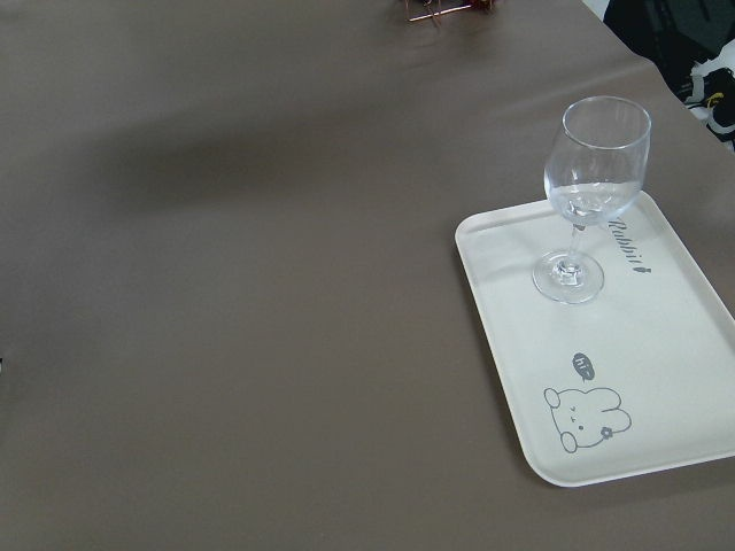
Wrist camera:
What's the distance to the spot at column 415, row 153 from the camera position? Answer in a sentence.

The spot at column 415, row 153 is at a depth of 70.9 cm.

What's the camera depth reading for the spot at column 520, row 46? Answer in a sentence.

The camera's distance to the spot at column 520, row 46 comes out to 82.3 cm.

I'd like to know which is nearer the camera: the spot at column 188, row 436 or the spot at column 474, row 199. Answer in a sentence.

When the spot at column 188, row 436 and the spot at column 474, row 199 are compared by distance to the camera, the closer is the spot at column 188, row 436.

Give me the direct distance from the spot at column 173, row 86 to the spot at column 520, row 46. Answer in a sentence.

Measured point to point, the spot at column 173, row 86 and the spot at column 520, row 46 are 57.6 cm apart.

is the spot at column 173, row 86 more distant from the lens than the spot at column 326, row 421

yep

